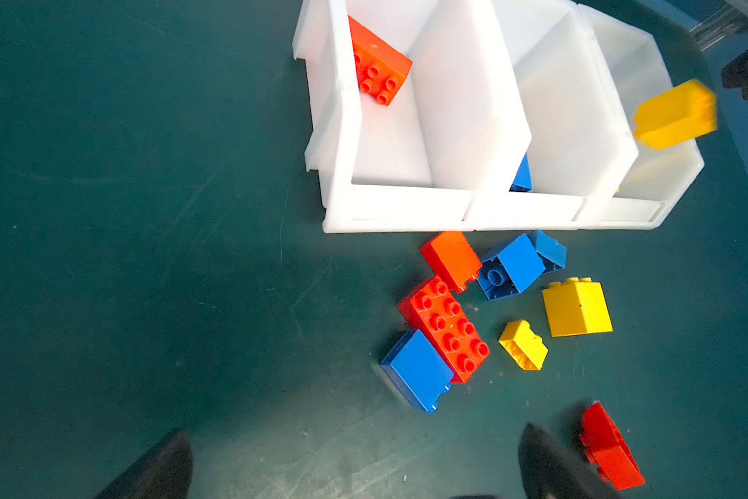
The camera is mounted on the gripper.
If a right-to-left scan line sweeps across the photo, does it pass the gripper before or after the yellow brick seen at [574, 299]? Format: JSON
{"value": "after"}
If you listed the objects in the order a Hebrew reader scans a line, which comes first, the yellow brick seen at [574, 299] or the red lego seen at [430, 307]? Format: JSON
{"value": "the yellow brick"}
